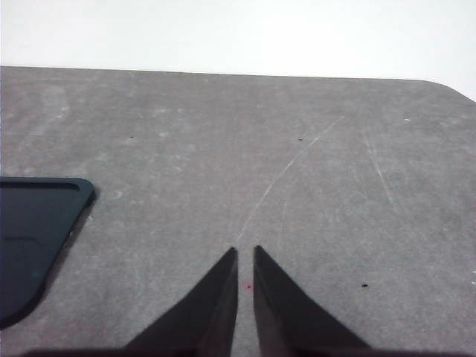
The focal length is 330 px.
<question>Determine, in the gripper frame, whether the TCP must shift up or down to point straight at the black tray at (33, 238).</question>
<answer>Down</answer>
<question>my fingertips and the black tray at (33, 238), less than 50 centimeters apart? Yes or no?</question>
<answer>Yes</answer>
